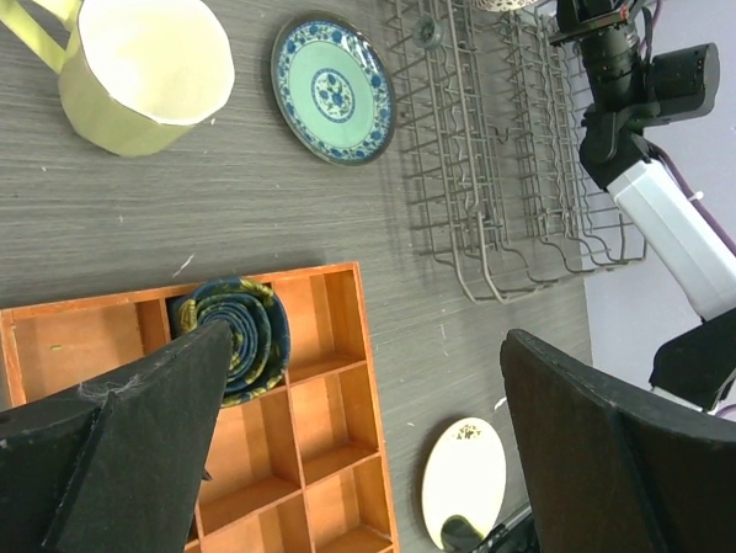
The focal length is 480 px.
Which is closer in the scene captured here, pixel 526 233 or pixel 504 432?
pixel 504 432

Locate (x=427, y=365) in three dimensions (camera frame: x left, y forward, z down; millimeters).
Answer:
(-68, 550, 101)

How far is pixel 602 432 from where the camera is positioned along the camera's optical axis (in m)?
0.09

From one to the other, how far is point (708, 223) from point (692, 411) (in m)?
0.51

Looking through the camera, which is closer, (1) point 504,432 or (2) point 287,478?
(2) point 287,478

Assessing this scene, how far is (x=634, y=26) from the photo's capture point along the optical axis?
1.608 feet

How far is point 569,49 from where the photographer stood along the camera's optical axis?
0.82 meters

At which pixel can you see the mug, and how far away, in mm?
[144, 60], 325 mm

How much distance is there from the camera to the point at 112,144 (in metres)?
0.31

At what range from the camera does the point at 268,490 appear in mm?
382

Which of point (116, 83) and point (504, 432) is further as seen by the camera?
point (504, 432)

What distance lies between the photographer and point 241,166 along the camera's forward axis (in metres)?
0.42

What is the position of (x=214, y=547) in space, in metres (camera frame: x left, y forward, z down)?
(0.120, 0.373, 0.212)

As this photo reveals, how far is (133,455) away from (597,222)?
862 mm

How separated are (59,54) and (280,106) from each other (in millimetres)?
172

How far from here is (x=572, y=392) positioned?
9.7 centimetres

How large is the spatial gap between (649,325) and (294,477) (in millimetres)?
676

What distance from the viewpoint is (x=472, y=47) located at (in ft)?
2.10
